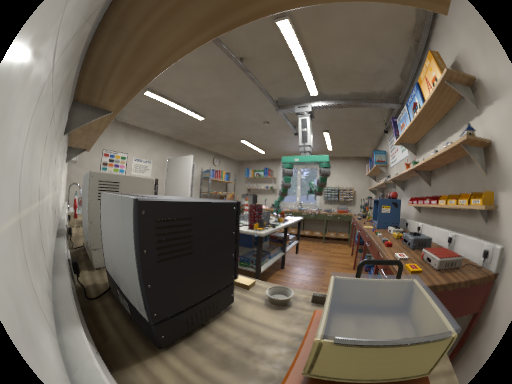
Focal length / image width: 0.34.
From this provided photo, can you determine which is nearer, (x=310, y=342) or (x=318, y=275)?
(x=310, y=342)

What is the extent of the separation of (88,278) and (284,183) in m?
2.097

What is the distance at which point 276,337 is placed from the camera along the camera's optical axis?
0.935 feet

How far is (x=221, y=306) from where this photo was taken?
1.201 ft

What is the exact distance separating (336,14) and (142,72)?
139.1 centimetres

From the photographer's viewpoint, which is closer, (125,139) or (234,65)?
(234,65)

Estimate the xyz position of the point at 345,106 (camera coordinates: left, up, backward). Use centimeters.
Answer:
(-116.2, 111.0, -184.2)

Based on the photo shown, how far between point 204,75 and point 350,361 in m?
2.261

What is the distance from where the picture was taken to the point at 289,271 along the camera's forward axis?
2.557m

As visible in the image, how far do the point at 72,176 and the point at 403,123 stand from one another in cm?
473.9

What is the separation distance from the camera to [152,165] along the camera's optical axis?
3.351 metres

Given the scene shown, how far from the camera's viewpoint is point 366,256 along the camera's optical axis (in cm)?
209.3

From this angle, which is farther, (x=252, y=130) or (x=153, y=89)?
(x=252, y=130)

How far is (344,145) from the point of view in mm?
3729

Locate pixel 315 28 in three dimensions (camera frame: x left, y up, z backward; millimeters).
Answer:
(-480, 1318, -884)

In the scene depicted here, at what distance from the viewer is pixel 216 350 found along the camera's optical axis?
23.3 cm

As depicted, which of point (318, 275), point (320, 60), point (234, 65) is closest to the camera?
point (320, 60)

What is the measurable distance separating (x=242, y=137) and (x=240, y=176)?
2.648 m

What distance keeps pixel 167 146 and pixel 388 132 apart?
465.5cm

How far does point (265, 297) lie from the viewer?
467 mm

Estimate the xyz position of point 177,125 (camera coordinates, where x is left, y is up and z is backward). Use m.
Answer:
(1.589, 1.346, -3.068)

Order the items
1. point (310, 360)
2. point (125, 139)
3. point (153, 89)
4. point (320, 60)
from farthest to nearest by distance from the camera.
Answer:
point (125, 139)
point (153, 89)
point (320, 60)
point (310, 360)

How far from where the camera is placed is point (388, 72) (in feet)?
3.680
